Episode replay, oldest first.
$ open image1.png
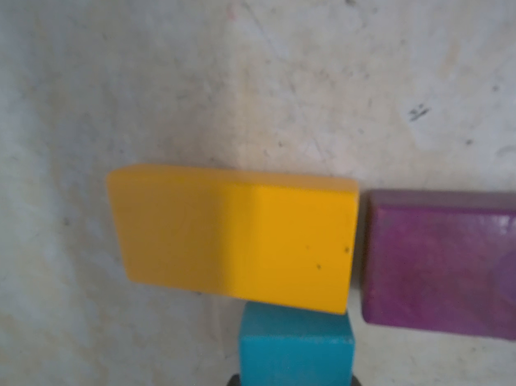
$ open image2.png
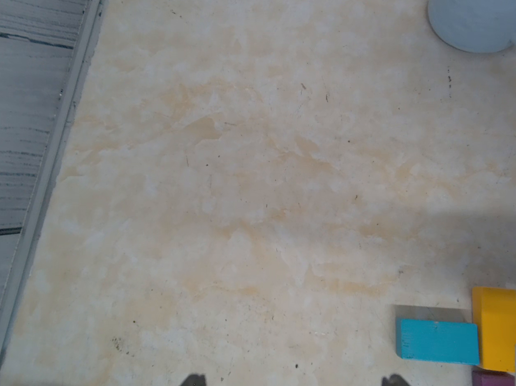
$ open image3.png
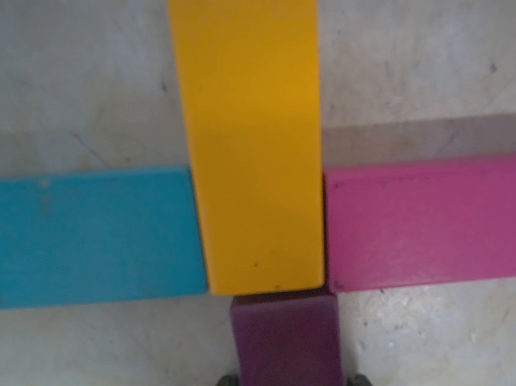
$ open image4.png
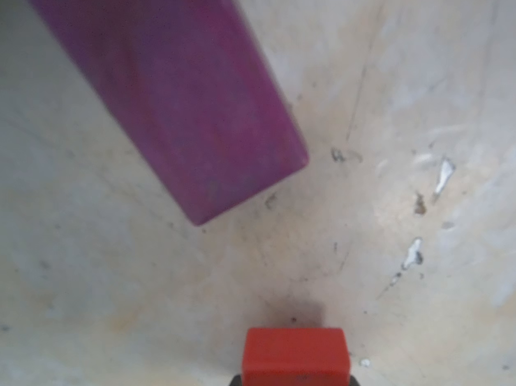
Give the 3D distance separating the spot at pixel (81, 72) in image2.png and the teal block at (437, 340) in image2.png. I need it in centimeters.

48.0

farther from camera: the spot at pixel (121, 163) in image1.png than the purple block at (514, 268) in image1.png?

yes

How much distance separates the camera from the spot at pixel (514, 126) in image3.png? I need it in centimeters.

6.7

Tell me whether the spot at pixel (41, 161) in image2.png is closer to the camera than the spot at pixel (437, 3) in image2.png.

no

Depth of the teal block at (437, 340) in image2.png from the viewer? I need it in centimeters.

19.6

